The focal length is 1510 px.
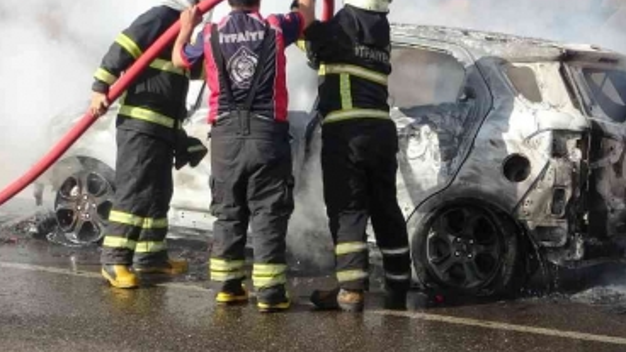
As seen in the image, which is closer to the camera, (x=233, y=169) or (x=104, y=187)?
(x=233, y=169)

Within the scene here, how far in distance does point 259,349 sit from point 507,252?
6.27ft

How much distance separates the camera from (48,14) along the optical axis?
14.2m

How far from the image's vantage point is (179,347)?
7.25 m

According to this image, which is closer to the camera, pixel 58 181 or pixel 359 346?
pixel 359 346

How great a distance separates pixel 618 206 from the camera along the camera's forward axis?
335 inches

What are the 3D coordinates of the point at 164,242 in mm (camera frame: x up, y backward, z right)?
(-394, -9056, -882)

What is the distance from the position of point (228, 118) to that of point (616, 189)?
7.31ft

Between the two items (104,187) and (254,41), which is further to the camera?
(104,187)

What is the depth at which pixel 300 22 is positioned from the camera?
828cm

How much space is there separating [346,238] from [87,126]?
5.52ft

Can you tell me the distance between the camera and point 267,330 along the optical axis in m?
7.70

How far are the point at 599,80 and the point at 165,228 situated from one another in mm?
2697

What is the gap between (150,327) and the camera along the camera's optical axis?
7.72 meters

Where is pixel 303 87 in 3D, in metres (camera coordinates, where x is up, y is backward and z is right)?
(0.55, -9.46, -0.06)

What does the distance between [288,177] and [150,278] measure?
1.34 m

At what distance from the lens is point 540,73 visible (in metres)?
8.58

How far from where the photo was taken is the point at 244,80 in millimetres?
8111

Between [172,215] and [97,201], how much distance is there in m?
0.65

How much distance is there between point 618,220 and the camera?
8513 mm

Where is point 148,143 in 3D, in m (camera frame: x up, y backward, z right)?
(0.18, -8.75, -0.94)
